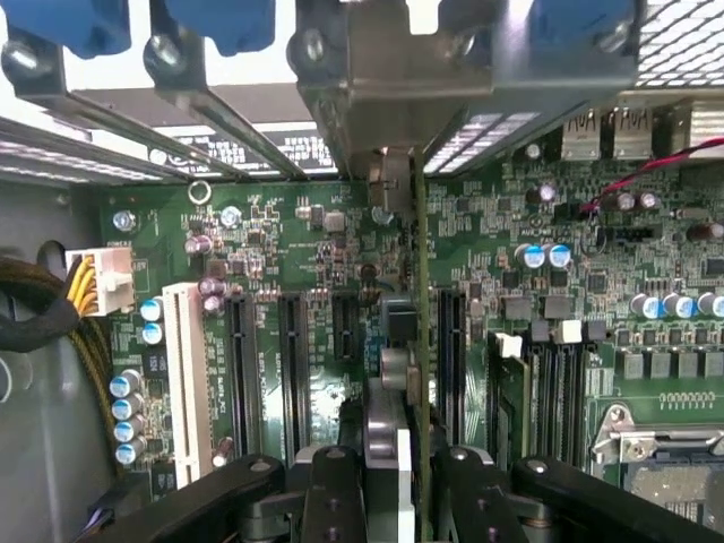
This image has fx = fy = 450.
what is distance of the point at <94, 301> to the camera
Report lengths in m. 0.151 meters.
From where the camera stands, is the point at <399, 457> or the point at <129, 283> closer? The point at <399, 457>.
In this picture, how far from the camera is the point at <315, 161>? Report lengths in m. 0.141 meters.
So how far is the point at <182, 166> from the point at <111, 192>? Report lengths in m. 0.051 meters.
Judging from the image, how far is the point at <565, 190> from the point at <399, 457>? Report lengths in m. 0.118 meters.
